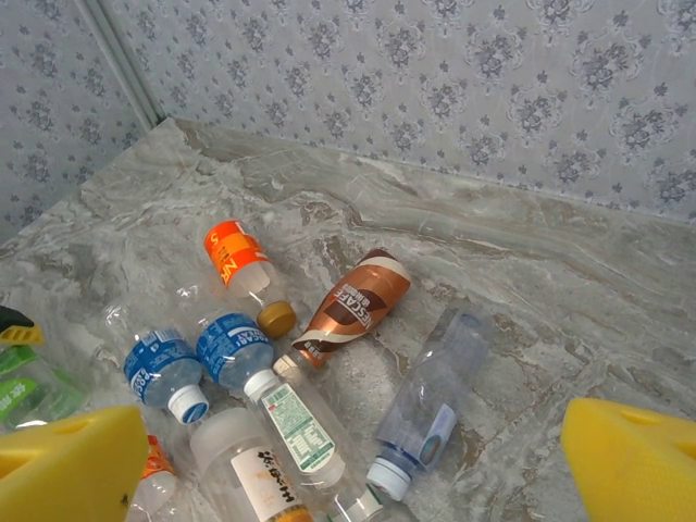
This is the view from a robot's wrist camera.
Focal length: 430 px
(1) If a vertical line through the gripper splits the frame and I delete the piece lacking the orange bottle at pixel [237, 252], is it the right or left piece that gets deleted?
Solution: Right
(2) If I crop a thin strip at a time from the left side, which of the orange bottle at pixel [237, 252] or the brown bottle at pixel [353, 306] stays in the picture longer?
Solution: The brown bottle
